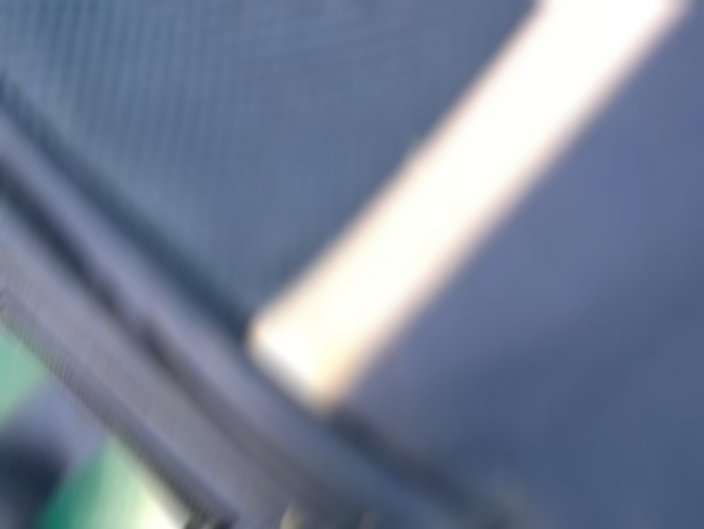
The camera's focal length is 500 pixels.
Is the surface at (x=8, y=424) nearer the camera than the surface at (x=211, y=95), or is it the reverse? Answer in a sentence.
Of the surface at (x=211, y=95) and the surface at (x=8, y=424), the one nearer the lens is the surface at (x=211, y=95).
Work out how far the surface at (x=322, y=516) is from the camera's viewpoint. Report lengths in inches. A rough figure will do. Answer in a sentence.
The z-distance from the camera to the surface at (x=322, y=516) is 3 inches.
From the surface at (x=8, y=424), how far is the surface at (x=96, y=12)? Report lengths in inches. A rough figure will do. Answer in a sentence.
The real-world distance between the surface at (x=8, y=424) and the surface at (x=96, y=12) is approximately 5 inches.
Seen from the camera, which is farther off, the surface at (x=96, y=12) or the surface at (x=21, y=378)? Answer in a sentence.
Measured from the camera, the farther of the surface at (x=96, y=12) and the surface at (x=21, y=378) is the surface at (x=21, y=378).
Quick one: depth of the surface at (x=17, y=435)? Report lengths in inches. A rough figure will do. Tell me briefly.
The surface at (x=17, y=435) sits 5 inches from the camera.
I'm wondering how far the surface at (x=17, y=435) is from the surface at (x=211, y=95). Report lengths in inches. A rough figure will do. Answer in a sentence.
A straight line from the surface at (x=211, y=95) to the surface at (x=17, y=435) would be 5 inches long.
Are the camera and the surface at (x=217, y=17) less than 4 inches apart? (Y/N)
Y
